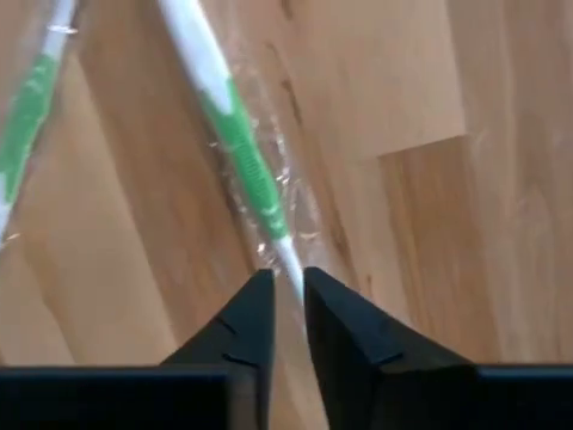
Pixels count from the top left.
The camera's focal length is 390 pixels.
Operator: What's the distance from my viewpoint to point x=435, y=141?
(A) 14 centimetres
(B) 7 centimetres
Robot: A
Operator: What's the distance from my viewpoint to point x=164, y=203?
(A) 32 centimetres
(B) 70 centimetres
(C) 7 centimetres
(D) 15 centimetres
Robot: D
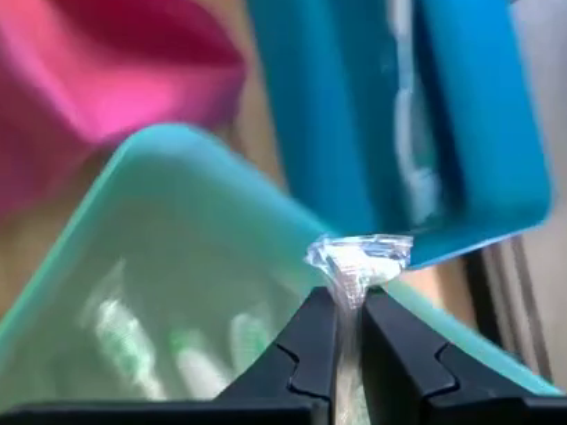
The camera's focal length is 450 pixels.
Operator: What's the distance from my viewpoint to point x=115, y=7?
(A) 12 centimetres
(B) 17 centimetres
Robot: B
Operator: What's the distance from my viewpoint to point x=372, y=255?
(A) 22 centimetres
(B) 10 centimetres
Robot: B
